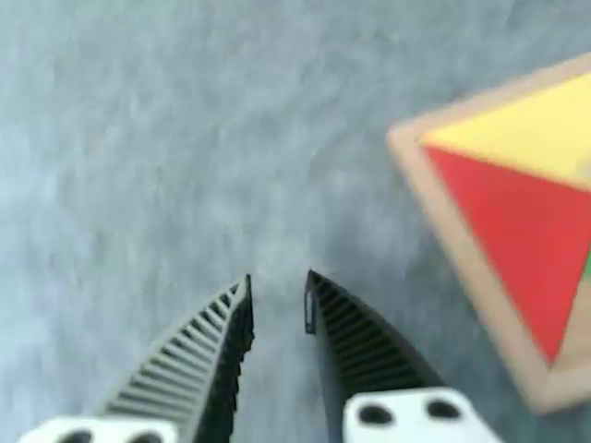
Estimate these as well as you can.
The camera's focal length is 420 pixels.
Prompt: What's the camera's distance to the point at (438,353)? A rough figure will do.
Response: 15 centimeters

Prompt: Less than 7.4 centimeters from the camera: is that where the point at (535,174) is? Answer yes or no.
Response: no

Prompt: How far off is the point at (290,283) from whoever took this picture? A rough figure will do.
Response: 17 centimeters

